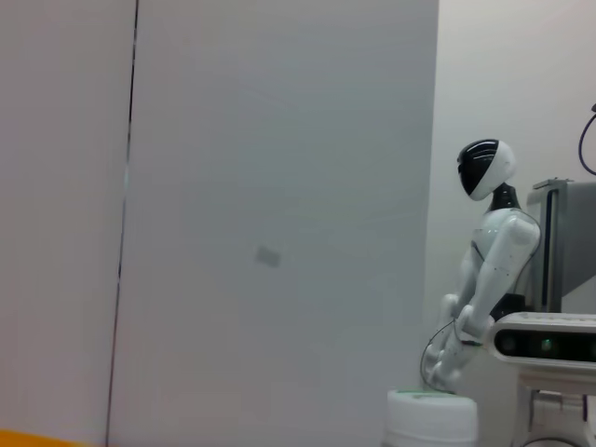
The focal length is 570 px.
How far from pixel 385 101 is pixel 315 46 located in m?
0.12

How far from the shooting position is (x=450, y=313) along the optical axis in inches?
83.59

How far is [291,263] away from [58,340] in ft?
0.96

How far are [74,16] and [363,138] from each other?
369 mm

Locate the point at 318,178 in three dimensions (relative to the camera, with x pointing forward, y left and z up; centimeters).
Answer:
(74.6, -3.5, 6.3)

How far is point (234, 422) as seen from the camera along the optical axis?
755 mm

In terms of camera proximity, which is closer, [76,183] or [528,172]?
[76,183]

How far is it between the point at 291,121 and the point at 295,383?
346mm

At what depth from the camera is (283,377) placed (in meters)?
0.75

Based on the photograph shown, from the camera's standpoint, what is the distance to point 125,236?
2.516ft

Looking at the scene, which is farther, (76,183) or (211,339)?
(211,339)

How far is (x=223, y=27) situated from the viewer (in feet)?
2.50

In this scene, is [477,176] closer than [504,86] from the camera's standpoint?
Yes

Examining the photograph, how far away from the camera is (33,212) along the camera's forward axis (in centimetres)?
57.1

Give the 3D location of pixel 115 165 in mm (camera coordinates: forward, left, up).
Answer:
(738, 228, 79)

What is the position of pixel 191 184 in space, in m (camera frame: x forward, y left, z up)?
(0.761, 0.134, 0.055)

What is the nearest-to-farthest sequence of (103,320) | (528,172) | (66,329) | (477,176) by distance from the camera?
(66,329), (103,320), (477,176), (528,172)

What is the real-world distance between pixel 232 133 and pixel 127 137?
0.14 meters

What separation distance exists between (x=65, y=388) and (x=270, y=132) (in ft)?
1.31

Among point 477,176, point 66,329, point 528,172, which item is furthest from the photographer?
point 528,172

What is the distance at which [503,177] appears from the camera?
6.510 feet

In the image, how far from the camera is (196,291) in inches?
29.93

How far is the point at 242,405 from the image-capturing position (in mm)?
754
